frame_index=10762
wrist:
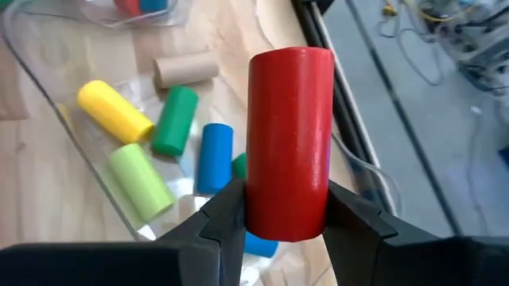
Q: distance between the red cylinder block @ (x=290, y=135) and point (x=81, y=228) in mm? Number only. 212
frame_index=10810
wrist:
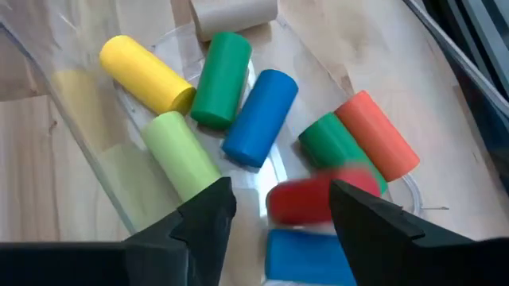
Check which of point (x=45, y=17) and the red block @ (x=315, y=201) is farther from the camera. point (x=45, y=17)
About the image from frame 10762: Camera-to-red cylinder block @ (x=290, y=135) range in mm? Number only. 83
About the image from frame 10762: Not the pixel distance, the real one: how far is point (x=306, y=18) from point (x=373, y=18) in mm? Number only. 1970
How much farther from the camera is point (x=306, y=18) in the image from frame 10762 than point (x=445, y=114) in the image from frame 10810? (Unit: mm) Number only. 160
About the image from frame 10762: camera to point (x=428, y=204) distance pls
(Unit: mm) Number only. 1527
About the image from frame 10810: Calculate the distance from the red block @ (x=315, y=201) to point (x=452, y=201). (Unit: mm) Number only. 133
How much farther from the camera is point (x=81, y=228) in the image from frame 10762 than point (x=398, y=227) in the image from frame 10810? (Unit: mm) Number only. 143
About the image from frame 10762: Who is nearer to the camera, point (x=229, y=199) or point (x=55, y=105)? point (x=229, y=199)
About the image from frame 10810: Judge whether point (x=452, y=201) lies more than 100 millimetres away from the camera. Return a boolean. true
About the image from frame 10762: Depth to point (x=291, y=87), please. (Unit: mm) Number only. 82
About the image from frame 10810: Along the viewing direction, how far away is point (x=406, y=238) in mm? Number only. 61
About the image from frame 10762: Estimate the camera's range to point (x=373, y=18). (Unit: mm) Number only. 1988
